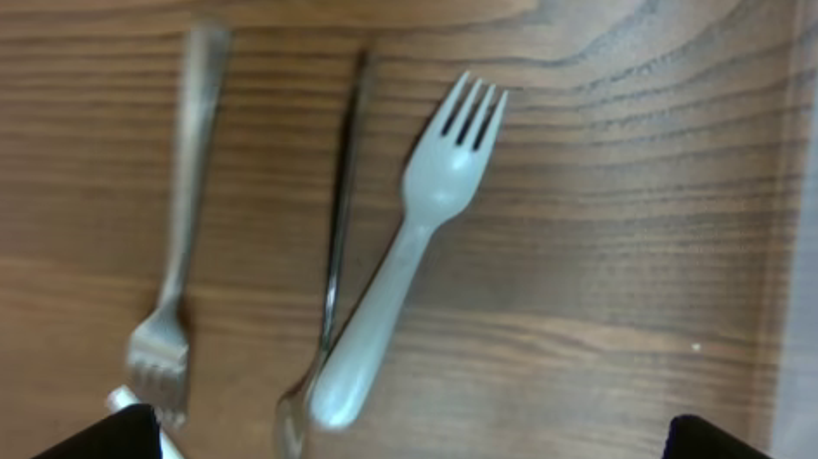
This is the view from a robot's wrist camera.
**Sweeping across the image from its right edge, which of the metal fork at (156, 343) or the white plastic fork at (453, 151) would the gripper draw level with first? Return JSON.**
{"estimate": "the white plastic fork"}

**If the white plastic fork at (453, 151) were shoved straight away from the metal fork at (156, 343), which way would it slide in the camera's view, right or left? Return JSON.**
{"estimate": "right"}

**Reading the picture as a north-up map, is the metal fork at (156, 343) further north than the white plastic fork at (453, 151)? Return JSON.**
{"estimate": "no"}

